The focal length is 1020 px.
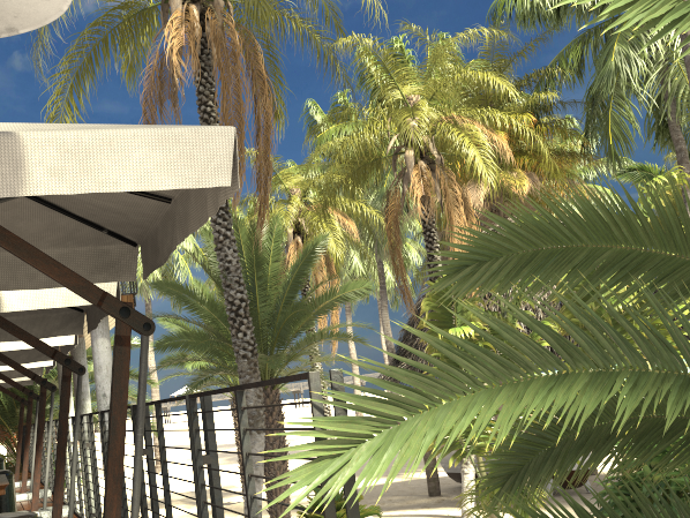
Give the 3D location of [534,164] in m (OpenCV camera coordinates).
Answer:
(4.98, -2.48, 26.66)

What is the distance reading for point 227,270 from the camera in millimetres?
18024

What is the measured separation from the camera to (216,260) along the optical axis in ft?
65.2

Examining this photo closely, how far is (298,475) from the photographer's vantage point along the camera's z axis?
8.30 ft

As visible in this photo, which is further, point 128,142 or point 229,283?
point 229,283

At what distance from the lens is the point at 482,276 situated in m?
3.98

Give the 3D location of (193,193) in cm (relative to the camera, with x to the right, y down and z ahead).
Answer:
(-63, -27, 429)

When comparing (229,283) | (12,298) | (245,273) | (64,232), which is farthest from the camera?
(245,273)

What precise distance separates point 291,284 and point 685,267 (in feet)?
51.6

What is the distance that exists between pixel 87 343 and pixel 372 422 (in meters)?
26.4

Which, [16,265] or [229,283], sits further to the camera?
[229,283]

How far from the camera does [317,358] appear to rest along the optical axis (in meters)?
19.7

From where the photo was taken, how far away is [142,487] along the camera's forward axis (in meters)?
5.78

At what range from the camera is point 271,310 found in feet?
64.1

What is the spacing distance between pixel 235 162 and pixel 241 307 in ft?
47.8

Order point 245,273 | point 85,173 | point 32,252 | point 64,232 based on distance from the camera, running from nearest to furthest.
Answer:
point 85,173 → point 32,252 → point 64,232 → point 245,273

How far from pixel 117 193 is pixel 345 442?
2.53 m

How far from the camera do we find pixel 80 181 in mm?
3337

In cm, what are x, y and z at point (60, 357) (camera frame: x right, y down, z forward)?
(-209, 72, 762)

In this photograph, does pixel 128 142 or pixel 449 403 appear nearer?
pixel 449 403

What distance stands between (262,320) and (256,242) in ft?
7.33

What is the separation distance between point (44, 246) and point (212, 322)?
14383 mm

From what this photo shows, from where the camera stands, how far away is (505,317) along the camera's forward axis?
44.8 feet
